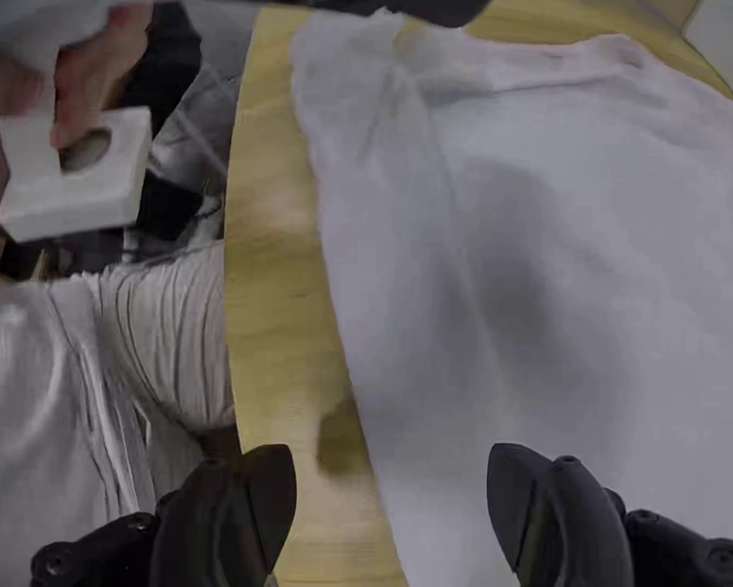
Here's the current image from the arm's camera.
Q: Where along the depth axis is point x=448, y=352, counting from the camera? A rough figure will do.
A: 5 in
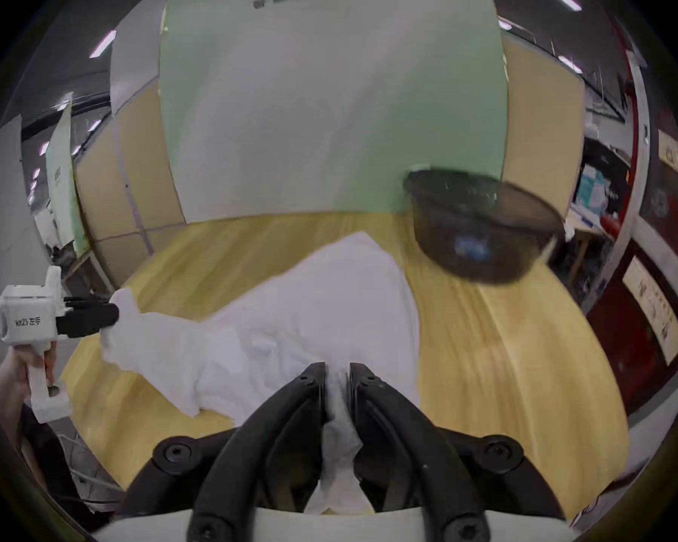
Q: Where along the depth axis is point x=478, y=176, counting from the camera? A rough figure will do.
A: 19 in
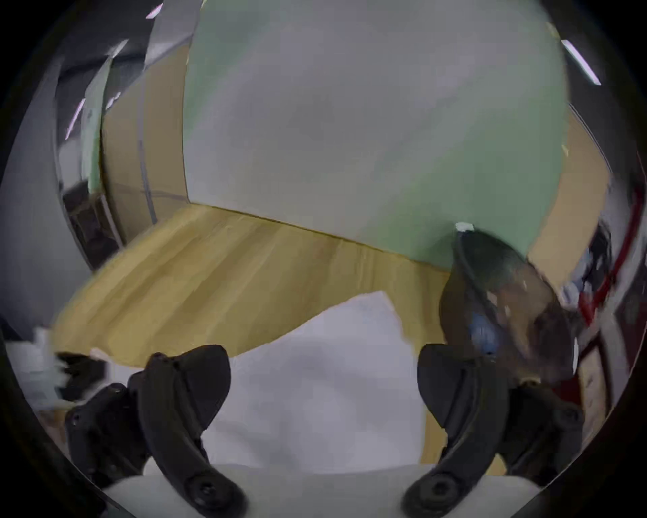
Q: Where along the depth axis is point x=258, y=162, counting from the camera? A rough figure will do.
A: 17 in
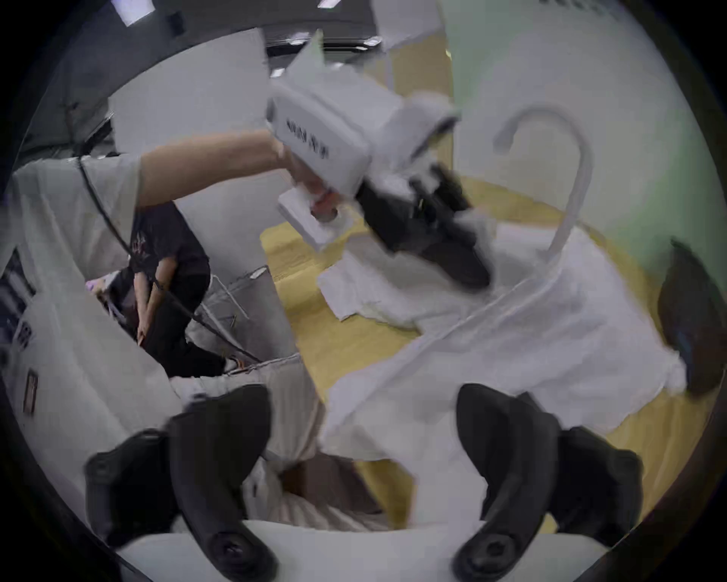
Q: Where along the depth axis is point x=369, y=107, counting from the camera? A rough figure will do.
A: 4 in
